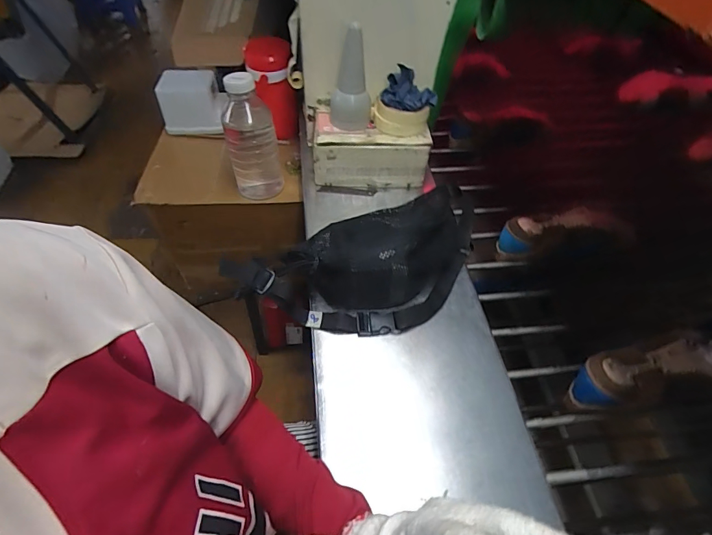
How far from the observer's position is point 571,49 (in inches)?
44.16

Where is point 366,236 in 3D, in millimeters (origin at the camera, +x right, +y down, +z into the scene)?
(13, -40, 528)

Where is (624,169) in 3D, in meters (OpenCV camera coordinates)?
(0.572, -0.209, 0.860)

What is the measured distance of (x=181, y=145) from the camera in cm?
93.5

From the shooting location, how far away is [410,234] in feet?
1.705

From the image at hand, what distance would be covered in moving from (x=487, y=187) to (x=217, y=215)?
54.8 cm

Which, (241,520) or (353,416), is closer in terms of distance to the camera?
(241,520)

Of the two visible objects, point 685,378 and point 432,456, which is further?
point 685,378

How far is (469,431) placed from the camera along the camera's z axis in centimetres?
45.5

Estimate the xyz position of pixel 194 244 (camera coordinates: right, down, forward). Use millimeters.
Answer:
(-344, -49, 864)

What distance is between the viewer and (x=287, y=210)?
32.01 inches

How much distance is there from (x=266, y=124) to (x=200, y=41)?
1.440 ft

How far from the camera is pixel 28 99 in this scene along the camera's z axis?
201.0 centimetres

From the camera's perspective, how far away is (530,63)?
101.9 centimetres

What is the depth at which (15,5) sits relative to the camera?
1946mm

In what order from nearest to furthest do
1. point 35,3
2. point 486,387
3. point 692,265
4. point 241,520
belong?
1. point 241,520
2. point 486,387
3. point 692,265
4. point 35,3

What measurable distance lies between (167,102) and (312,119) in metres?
0.374

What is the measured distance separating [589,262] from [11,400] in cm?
79.4

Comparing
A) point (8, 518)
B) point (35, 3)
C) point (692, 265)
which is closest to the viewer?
point (8, 518)

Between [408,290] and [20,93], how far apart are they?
2.421 meters

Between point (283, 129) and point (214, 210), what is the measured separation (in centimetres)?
24.9

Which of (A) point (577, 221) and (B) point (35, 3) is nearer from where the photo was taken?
(A) point (577, 221)

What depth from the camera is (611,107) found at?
3.344ft
